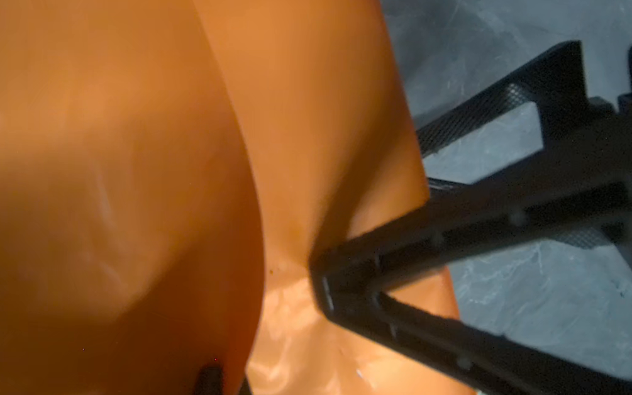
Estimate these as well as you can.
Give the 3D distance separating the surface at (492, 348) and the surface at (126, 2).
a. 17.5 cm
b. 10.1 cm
b
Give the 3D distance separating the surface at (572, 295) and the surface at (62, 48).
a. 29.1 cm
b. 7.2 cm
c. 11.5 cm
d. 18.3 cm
a
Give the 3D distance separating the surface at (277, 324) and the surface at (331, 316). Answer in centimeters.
1.4 cm
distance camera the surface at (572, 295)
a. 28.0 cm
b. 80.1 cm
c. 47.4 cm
a
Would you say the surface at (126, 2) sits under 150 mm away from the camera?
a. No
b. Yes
b
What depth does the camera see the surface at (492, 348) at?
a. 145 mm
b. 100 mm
b
